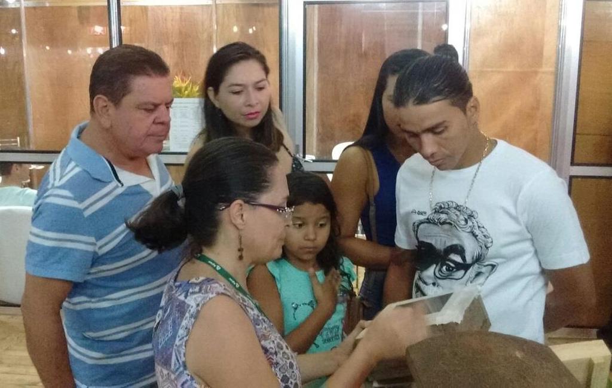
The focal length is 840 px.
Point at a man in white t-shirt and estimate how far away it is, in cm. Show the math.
Pixel: (483, 212)
Opposite edges: (402, 73), (551, 330)
Size in pixels = √((551 − 402)² + (330 − 73)²) = 297 px
Real size ≈ 61.3 cm
Distance from the camera = focal length × real size / size in pixels = 840 × 61.3 / 297 = 173.4 cm
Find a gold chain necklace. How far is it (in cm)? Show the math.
Pixel: (470, 184)
Opposite edges: (429, 202), (490, 139)
Size in pixels = √((490 − 429)² + (202 − 139)²) = 88 px
Real size ≈ 19.1 cm
Distance from the camera = focal length × real size / size in pixels = 840 × 19.1 / 88 = 182.3 cm
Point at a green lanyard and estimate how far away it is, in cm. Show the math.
Pixel: (229, 279)
Opposite edges: (200, 253), (266, 316)
Size in pixels = √((266 − 200)² + (316 − 253)²) = 91 px
Real size ≈ 17.1 cm
Distance from the camera = focal length × real size / size in pixels = 840 × 17.1 / 91 = 157.8 cm
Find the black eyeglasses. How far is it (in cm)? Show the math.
Pixel: (274, 207)
Opposite edges: (219, 206), (292, 211)
Size in pixels = √((292 − 219)² + (211 − 206)²) = 73 px
Real size ≈ 14.2 cm
Distance from the camera = focal length × real size / size in pixels = 840 × 14.2 / 73 = 163.4 cm
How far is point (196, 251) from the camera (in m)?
1.594
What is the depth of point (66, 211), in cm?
170.5
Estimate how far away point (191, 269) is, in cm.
155.7
